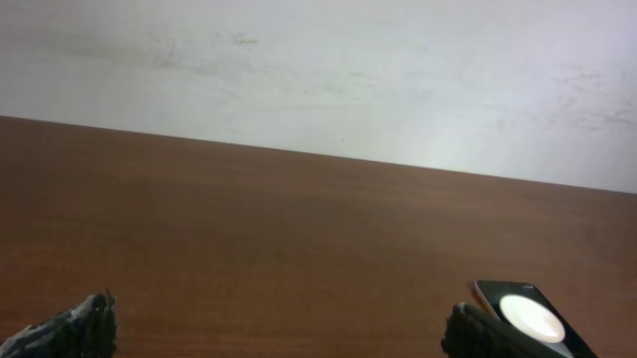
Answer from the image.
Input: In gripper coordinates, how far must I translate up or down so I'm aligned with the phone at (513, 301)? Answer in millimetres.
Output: Down 183 mm
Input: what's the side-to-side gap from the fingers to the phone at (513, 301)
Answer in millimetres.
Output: Right 230 mm
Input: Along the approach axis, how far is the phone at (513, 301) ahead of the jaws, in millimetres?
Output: 203 mm
